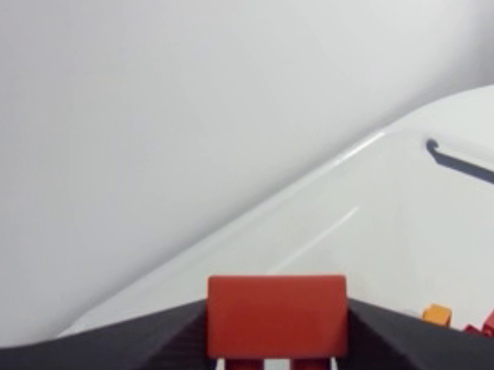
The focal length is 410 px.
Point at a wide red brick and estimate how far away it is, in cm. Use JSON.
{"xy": [277, 318], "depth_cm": 9.3}
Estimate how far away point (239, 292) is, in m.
0.09
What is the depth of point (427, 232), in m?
0.32
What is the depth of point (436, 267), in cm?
32.9
